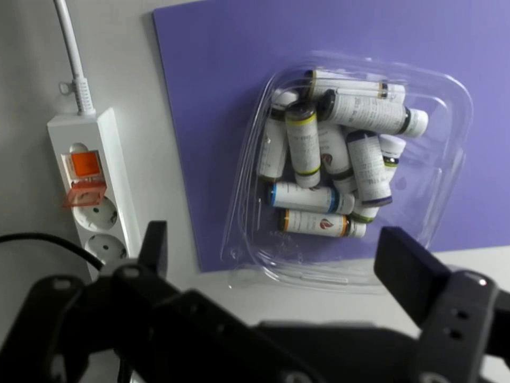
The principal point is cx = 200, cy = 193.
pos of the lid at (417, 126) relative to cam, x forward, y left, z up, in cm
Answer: [29.6, -16.4, 5.1]
